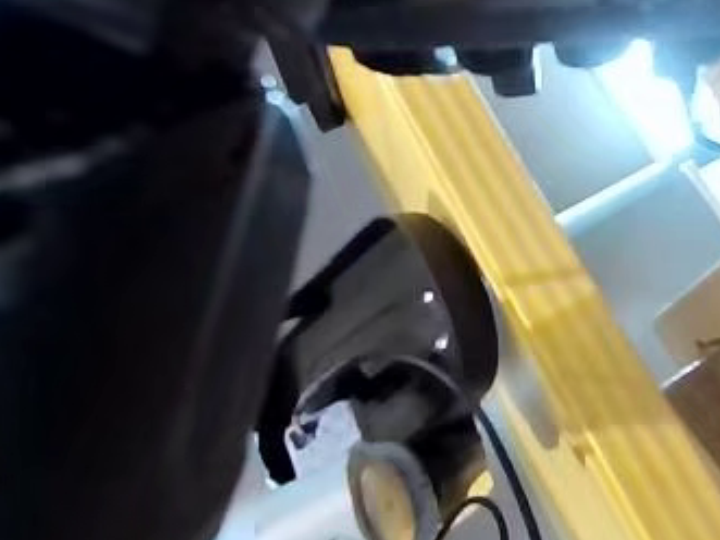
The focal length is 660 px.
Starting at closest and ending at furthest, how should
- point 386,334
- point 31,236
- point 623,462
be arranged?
point 31,236 < point 623,462 < point 386,334

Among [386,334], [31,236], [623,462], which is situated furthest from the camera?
[386,334]

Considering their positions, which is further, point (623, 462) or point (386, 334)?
point (386, 334)

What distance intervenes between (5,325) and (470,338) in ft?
1.073

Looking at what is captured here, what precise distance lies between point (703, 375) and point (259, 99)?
1.891 feet

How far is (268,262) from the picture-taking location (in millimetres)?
77

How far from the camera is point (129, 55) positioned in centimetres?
5.8

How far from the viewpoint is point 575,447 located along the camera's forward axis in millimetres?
331

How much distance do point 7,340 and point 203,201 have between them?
0.059 ft

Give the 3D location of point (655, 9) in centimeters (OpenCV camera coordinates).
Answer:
(3.2, -2.8, 6.5)

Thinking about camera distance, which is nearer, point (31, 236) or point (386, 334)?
point (31, 236)

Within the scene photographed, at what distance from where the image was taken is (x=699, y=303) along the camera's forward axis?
1.803ft

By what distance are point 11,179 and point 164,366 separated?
0.022 m

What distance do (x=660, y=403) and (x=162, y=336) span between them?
1.035 feet

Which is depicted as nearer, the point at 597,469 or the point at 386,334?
the point at 597,469

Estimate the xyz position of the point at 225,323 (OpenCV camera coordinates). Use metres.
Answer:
(-0.014, 0.005, 0.072)

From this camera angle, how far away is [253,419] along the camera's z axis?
0.289 feet

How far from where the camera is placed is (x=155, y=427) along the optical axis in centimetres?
6.8

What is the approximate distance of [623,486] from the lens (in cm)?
31.7

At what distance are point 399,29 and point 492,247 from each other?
0.927 ft

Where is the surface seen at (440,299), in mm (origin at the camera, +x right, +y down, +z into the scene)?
(46, 17, 376)

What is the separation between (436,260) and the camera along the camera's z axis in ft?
1.243

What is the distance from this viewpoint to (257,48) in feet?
0.225
